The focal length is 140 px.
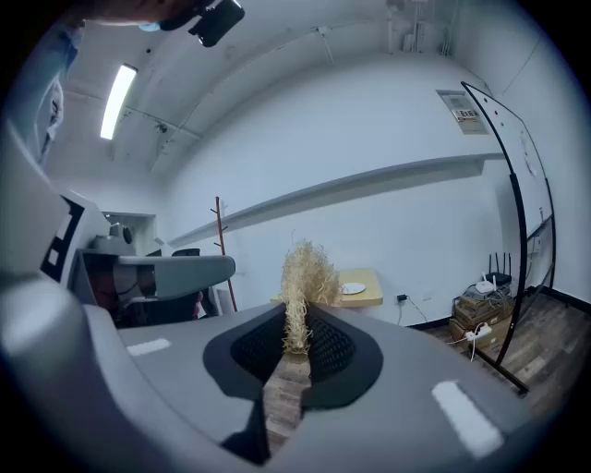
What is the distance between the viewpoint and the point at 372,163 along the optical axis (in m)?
0.893

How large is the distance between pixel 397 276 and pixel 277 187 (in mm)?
1271

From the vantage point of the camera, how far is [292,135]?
45.26 inches

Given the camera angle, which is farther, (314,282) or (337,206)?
(337,206)

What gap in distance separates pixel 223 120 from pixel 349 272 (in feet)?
8.349

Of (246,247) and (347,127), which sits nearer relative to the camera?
(347,127)

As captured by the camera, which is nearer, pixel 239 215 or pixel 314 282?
pixel 314 282

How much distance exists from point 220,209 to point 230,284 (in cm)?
88.0

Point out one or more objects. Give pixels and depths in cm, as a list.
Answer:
- plate [352,289]: 65.5 cm
- scrubber [305,277]: 11.2 cm

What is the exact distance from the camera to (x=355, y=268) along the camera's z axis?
1.087 metres

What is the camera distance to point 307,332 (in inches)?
3.62

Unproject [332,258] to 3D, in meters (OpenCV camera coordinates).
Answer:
(0.314, 0.201, 1.166)

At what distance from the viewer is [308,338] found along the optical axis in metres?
0.090

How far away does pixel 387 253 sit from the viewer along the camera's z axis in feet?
3.239

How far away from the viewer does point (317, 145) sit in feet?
3.476

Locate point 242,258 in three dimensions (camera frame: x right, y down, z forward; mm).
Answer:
(-643, 279, 1589)

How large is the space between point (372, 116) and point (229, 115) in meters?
1.910

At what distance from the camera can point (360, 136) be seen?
91.5 cm
